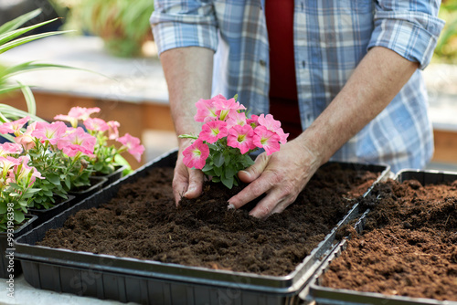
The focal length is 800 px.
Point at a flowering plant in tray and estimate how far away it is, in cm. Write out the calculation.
Position in the image: (229, 139)
Edge pixels: (184, 155), (279, 121)
Span in pixels = sqrt((279 - 184)^2 + (155 - 121)^2) = 101 px
Real span ≈ 16.9 cm
Distance from the camera = focal length * real span / span in pixels = 800 * 16.9 / 101 = 133.9 cm
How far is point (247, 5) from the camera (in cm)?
170.6
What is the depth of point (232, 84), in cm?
181.2
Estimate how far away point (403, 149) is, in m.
1.781
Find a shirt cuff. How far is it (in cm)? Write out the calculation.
Position in the image: (408, 35)
Edge pixels: (375, 26), (437, 40)
Span in pixels = sqrt((437 - 375)^2 + (40 - 26)^2) = 64 px
Real span ≈ 12.2 cm
Distance from the camera = focal length * real span / span in pixels = 800 * 12.2 / 64 = 152.5 cm
